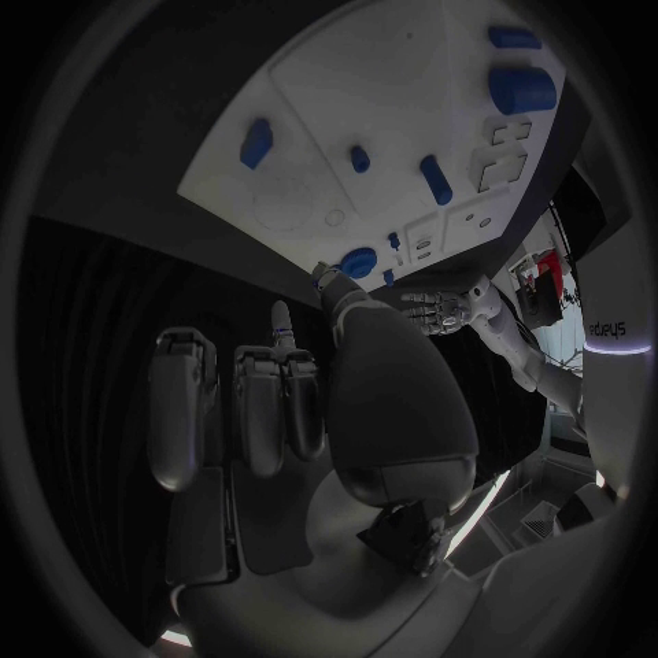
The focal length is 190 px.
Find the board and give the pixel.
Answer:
(411,96)

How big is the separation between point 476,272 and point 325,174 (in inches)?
21.97

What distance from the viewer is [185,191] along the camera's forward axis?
11.9cm

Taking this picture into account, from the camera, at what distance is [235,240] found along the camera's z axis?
0.644 ft

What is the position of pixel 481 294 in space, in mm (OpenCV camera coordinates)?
(388, -68, 355)

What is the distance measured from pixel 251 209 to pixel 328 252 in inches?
4.95

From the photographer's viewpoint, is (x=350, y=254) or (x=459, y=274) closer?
(x=350, y=254)

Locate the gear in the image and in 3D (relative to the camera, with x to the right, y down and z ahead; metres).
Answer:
(361, 262), at (0.056, -0.081, 0.274)

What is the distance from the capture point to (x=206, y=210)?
14.8 centimetres

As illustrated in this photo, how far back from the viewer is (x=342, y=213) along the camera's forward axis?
0.197 m

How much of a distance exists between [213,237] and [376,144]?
0.612ft

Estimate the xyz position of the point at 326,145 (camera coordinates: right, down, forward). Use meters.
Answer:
(0.002, -0.110, 0.112)

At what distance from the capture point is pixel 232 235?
0.618 ft

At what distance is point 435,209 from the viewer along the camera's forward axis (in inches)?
8.15

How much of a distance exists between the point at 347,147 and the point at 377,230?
0.437ft

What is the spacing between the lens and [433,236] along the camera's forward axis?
0.252 m

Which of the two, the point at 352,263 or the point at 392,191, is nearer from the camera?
the point at 392,191

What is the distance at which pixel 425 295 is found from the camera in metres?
0.413

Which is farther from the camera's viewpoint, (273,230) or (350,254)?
(350,254)
